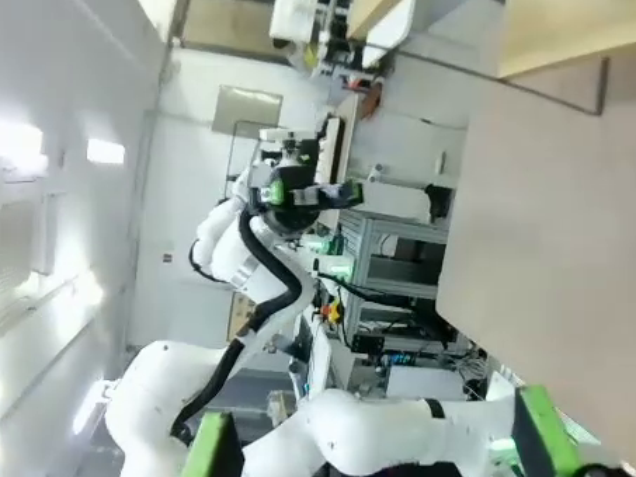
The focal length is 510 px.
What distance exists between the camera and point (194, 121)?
440.2cm

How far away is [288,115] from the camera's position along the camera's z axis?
4.407 meters

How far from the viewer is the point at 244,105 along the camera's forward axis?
14.249ft

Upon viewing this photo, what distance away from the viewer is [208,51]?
14.102 feet

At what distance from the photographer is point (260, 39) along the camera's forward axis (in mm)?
4286

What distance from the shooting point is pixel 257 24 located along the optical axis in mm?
4251

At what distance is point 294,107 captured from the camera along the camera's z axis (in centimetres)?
439.6

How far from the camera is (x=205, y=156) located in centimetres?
445.7
